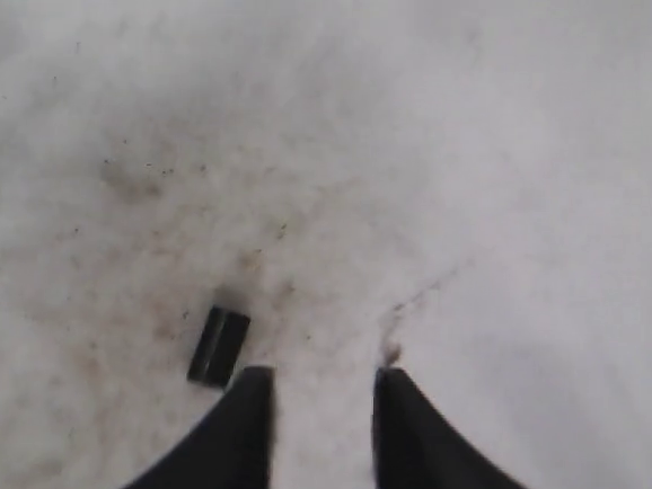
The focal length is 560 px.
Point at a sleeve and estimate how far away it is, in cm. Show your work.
Location: (219, 346)
Edge pixels: (205, 386), (232, 311)
Apparent size = √((232 − 205)² + (386 − 311)²) = 80 px
Real size ≈ 3.4 cm
Distance = focal length × real size ÷ apparent size = 560 × 3.4 ÷ 80 = 23.8 cm
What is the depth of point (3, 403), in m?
0.229
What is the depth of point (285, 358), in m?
0.269
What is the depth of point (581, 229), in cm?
34.0
